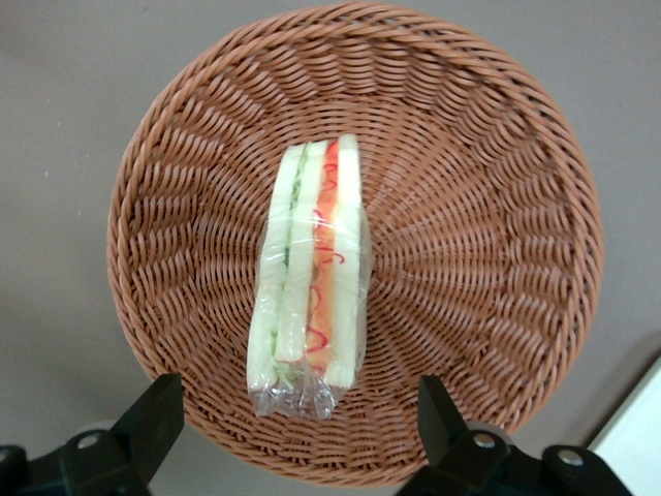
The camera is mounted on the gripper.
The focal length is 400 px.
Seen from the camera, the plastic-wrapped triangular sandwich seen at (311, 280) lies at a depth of 19.2 cm.
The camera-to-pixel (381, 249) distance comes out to 27.5 cm.
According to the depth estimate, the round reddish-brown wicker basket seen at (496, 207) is 26.8 cm from the camera.
